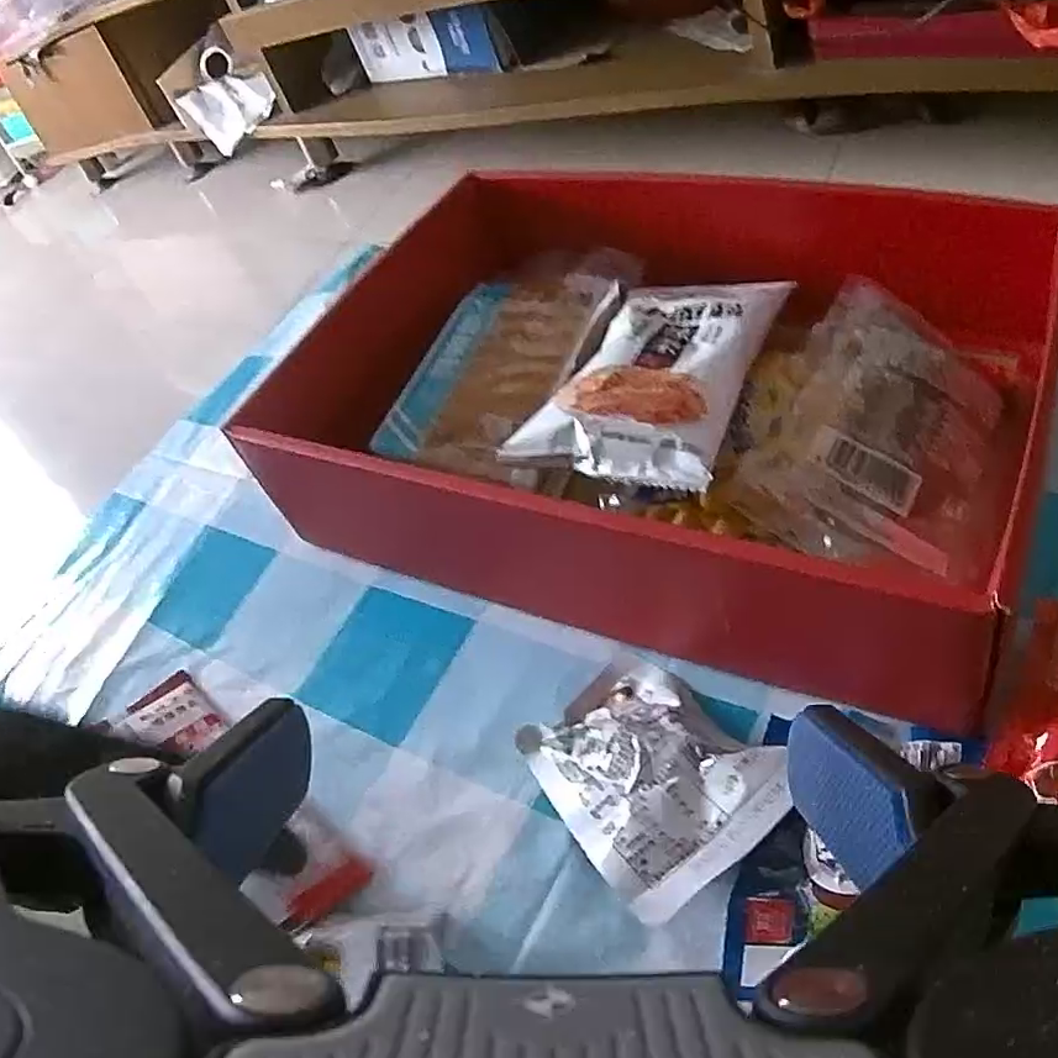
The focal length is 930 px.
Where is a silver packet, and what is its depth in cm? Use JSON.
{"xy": [657, 787], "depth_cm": 25.4}
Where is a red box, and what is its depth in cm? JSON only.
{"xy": [663, 561], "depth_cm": 25.4}
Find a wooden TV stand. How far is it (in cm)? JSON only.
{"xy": [663, 16], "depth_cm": 102.0}
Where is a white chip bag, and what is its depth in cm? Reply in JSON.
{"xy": [651, 380], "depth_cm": 30.4}
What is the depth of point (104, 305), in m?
1.346
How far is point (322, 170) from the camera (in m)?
1.289
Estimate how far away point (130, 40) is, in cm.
131.9
